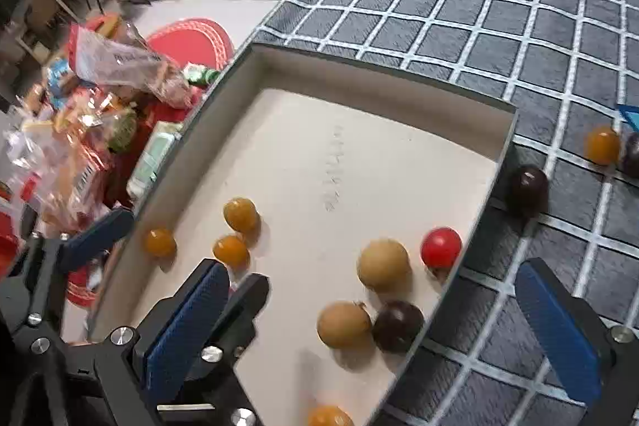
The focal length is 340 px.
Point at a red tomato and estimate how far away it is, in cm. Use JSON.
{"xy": [442, 245], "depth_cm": 16.0}
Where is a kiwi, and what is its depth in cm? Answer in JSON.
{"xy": [343, 323], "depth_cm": 15.1}
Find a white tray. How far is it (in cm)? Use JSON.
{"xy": [343, 153], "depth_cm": 21.8}
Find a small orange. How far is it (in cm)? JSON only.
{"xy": [328, 423], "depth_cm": 13.5}
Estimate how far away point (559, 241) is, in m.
0.16
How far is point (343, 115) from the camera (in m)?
0.23
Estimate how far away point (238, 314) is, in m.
0.12
